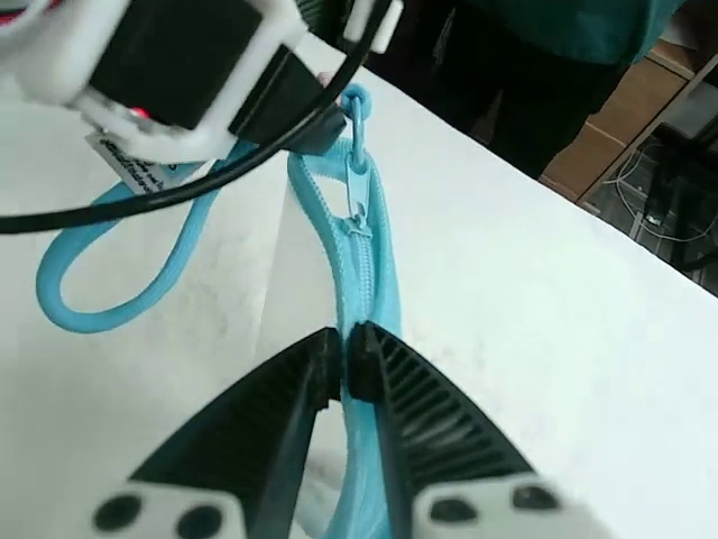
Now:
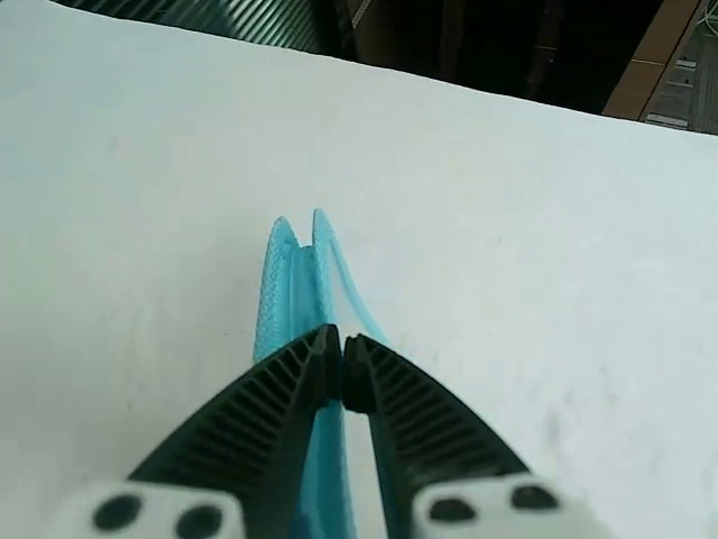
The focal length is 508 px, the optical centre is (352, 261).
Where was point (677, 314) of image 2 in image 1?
[541, 298]
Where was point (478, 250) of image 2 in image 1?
[417, 204]
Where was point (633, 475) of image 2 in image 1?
[480, 395]
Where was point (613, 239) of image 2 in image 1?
[513, 233]
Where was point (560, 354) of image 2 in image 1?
[454, 295]
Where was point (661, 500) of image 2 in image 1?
[496, 419]
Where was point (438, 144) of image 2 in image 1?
[410, 120]
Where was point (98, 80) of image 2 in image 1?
out of view
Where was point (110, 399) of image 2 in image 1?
[66, 201]
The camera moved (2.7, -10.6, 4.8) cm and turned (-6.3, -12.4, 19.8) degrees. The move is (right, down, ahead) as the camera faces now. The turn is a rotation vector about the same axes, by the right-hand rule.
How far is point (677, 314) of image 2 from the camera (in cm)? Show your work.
Match in image 1: (541, 298)
Lens distortion: small
Without the rotation = (541, 298) rotated by (6.3, 12.4, -19.8) degrees = (670, 149)
Shift in y = 149 - 314 = -165 px
Pixels from centre = 149 - 261 = -112 px
Depth = (focal length * move down - pixels from centre * move ahead) / shift = (508 * (-10.6) - (-112) * 4.8) / (-165) = (-5384.8 - (-537.6)) / (-165) = -4847.2 / (-165) = 29.4 cm
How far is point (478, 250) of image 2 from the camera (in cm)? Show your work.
Match in image 1: (417, 204)
Lens distortion: small
Without the rotation = (417, 204) rotated by (6.3, 12.4, -19.8) degrees = (499, 103)
Shift in y = 103 - 250 = -147 px
Pixels from centre = 103 - 261 = -158 px
Depth = (focal length * move down - pixels from centre * move ahead) / shift = (508 * (-10.6) - (-158) * 4.8) / (-147) = (-5384.8 - (-758.4)) / (-147) = -4626.4 / (-147) = 31.5 cm
